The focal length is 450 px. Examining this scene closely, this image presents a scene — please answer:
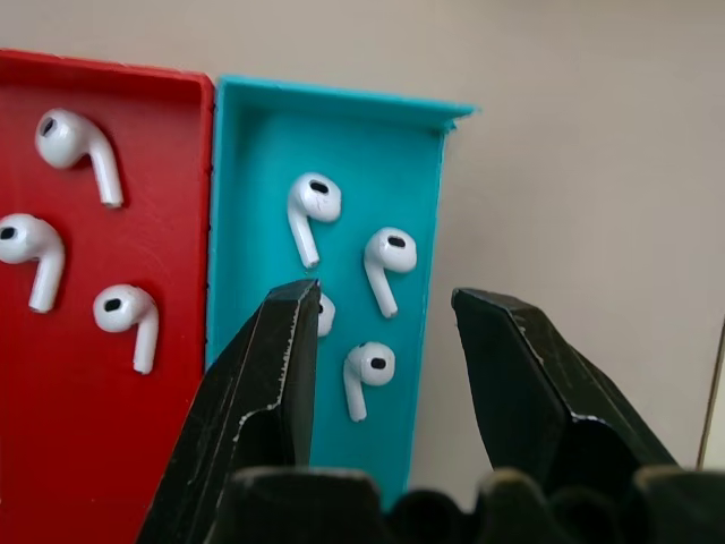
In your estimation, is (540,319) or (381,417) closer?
(540,319)

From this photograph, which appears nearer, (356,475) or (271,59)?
(356,475)

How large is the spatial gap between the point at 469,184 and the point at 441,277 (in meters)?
0.04

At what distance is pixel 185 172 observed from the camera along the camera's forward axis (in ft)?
0.47

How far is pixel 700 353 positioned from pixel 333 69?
18.6 cm

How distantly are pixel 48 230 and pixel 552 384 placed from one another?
0.480 feet

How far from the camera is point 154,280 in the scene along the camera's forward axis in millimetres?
147

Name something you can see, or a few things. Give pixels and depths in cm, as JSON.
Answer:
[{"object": "red tray", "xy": [160, 227], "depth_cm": 14.5}, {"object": "blue tray", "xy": [262, 136], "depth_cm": 14.4}]

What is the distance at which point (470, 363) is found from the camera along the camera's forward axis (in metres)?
0.10

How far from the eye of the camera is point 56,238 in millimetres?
139

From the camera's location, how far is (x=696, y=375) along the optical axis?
0.19 metres

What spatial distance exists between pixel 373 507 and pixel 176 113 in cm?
13.1

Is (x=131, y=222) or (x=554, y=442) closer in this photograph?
(x=554, y=442)

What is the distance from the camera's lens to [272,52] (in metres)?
0.14

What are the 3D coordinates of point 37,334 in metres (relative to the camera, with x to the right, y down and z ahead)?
(-0.105, 0.021, 0.145)

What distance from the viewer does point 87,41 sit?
0.14 metres

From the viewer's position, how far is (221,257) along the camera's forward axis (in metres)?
0.13

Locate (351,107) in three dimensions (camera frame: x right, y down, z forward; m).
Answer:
(-0.001, -0.049, 0.134)
